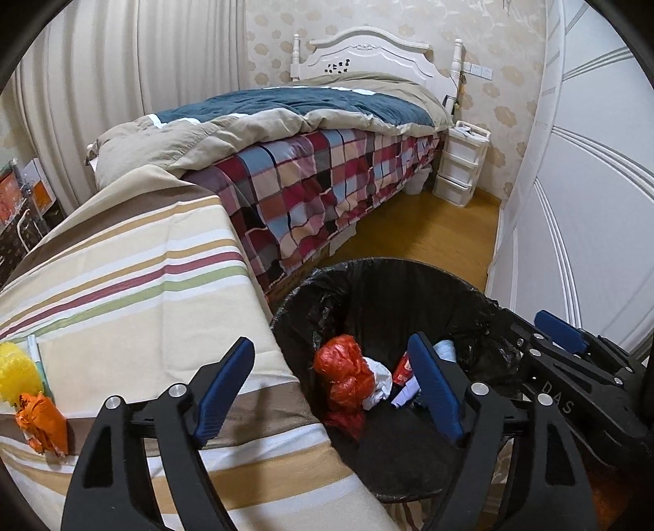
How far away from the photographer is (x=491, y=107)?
1.243m

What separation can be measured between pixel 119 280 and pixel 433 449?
34.1cm

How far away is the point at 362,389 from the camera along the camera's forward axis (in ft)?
0.793

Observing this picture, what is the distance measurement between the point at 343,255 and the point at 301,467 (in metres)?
1.085

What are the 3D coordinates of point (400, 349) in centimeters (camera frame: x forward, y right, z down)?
(32.8, 10.0, 10.4)

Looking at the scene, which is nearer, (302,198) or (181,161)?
(181,161)

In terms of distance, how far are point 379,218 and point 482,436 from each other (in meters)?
1.409

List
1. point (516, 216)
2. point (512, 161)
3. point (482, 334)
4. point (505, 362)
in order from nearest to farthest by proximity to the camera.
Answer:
1. point (505, 362)
2. point (482, 334)
3. point (516, 216)
4. point (512, 161)

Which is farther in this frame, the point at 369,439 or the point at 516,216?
the point at 516,216

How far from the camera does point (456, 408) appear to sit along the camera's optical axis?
0.065m

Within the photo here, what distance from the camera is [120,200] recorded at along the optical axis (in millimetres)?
238

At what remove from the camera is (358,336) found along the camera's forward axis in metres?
0.323

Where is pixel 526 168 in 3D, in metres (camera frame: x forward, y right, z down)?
(1.051, 1.184, -0.636)

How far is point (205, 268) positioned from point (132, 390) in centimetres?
11.4

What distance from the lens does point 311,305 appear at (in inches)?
10.91

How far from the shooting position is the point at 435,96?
1.405 m

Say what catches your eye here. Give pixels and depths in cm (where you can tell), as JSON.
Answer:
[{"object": "red bag", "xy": [346, 376], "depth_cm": 23.8}, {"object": "white carved wooden headboard", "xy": [368, 51]}, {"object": "striped cloth", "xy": [143, 286], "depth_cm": 17.0}, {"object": "orange wrapper", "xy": [43, 423]}]

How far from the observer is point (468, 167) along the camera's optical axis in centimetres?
137.7
